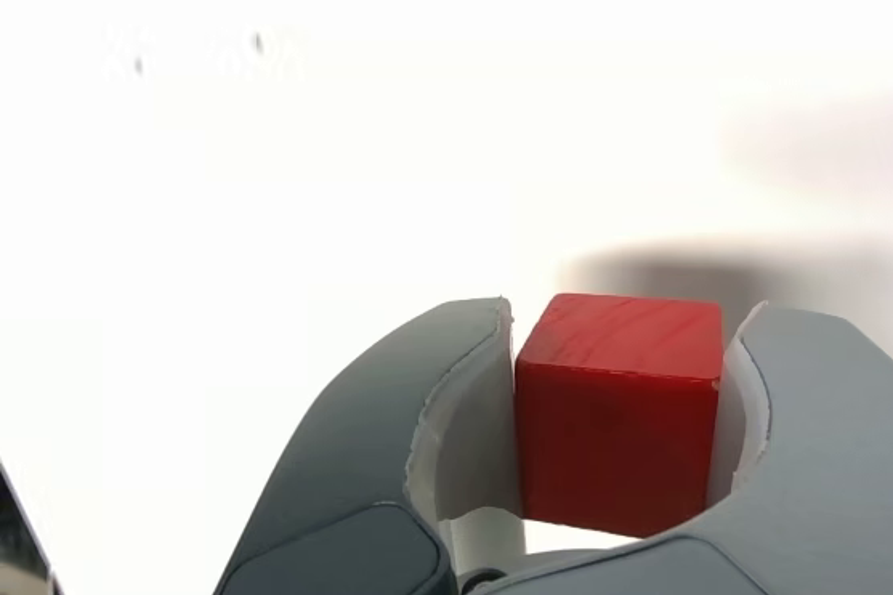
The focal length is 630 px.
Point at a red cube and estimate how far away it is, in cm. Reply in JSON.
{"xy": [632, 441], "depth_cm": 11.9}
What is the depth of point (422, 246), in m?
0.234
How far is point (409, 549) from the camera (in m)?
0.071
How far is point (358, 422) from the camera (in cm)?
9.0
